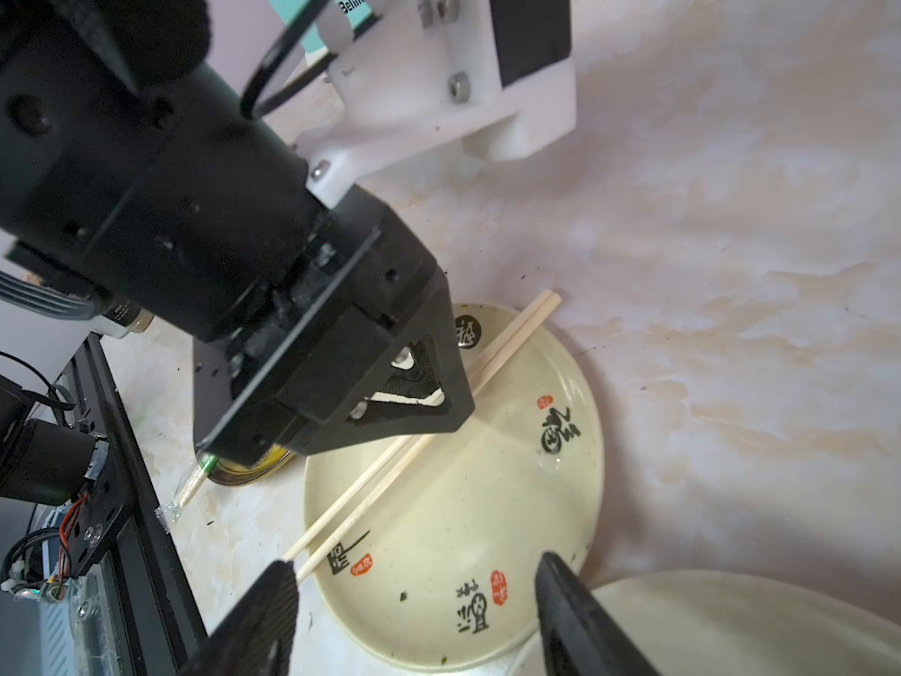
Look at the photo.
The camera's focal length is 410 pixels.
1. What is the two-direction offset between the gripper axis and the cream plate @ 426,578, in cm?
right: 0.4 cm; down: 7.4 cm
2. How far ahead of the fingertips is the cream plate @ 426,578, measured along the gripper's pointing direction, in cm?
roughly 5.4 cm
